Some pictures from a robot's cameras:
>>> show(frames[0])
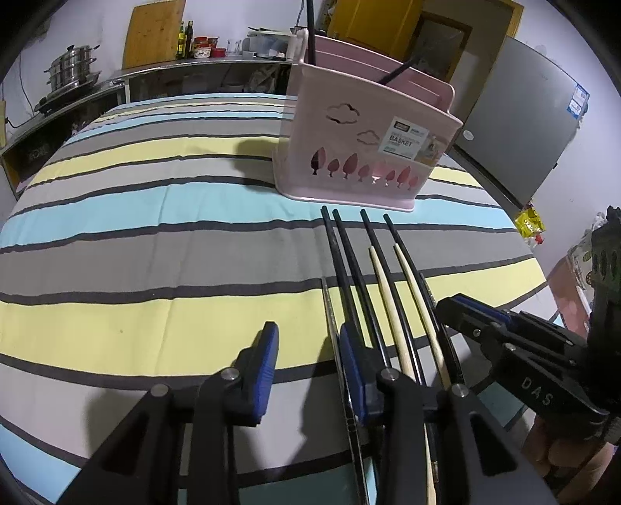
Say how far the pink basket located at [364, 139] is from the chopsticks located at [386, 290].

~11.3 cm

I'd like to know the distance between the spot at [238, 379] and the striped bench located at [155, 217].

~13.6 cm

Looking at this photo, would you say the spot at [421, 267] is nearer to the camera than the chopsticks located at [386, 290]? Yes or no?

No

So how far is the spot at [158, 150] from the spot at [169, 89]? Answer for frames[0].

~128.6 cm

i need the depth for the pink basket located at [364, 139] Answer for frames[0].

~15.9 cm

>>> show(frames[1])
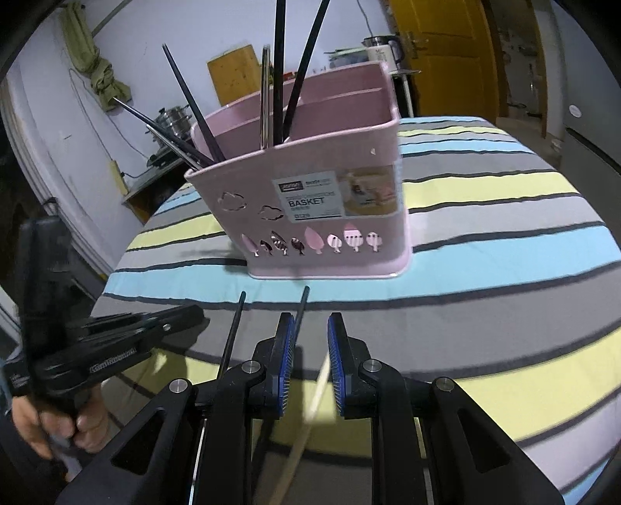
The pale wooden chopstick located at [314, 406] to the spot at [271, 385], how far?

~7.0 cm

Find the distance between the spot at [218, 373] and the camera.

~15.5 cm

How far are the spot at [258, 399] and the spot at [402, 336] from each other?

~10.1 cm

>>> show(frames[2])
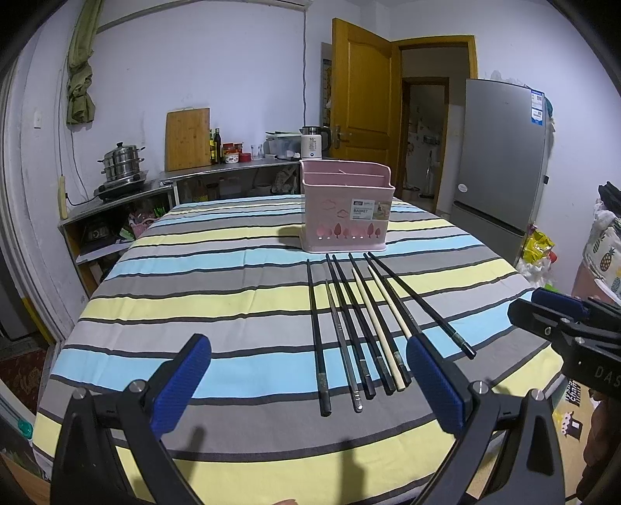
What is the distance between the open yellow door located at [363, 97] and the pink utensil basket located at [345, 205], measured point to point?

~176.5 cm

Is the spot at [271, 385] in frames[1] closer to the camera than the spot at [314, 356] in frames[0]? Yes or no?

Yes

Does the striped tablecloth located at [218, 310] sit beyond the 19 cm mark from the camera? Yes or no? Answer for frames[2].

Yes

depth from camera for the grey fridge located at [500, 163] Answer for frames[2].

~82.9 cm

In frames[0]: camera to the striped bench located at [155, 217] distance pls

~14.7 cm

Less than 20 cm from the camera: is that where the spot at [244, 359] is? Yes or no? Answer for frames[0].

Yes

